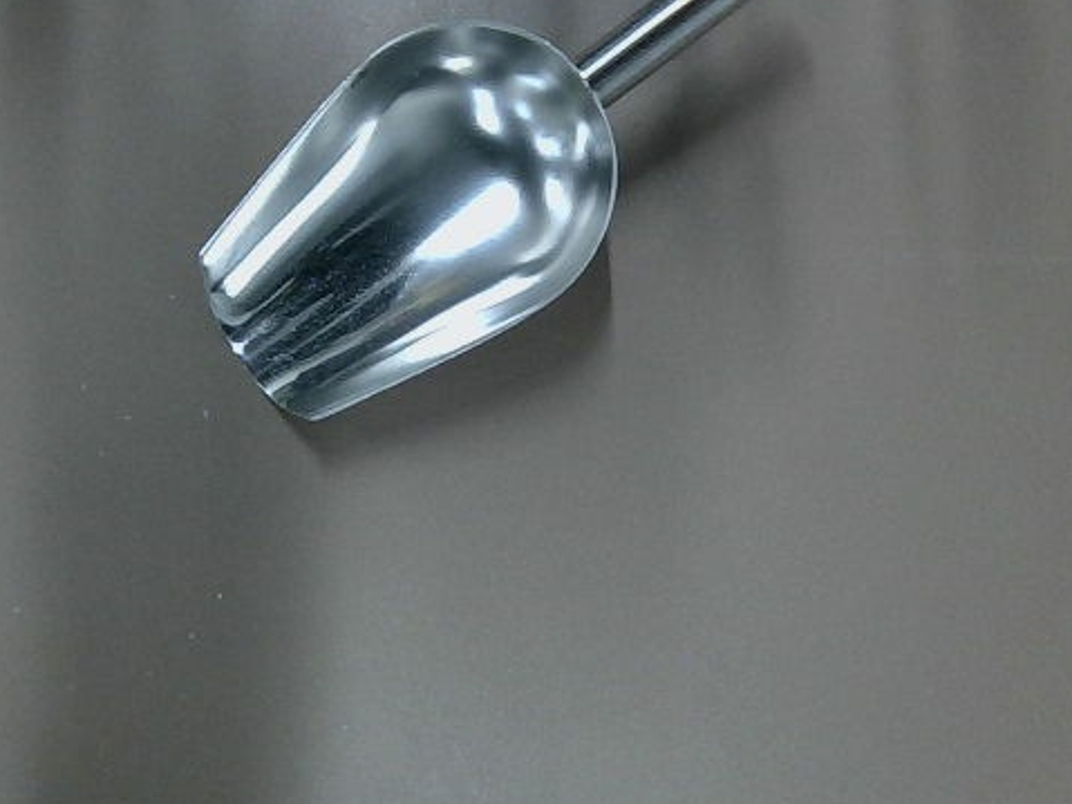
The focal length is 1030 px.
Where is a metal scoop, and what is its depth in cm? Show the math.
Position in the image: (437, 204)
Opposite edges: (437, 27), (613, 203)
Size in pixels = √((613 - 437)² + (203 - 27)²) = 249 px
Real size ≈ 7.8 cm
Distance from the camera = focal length · real size / size in pixels = 1030 · 7.8 / 249 = 32.3 cm
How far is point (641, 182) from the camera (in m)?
0.36
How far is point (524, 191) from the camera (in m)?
0.33
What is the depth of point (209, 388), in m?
0.36
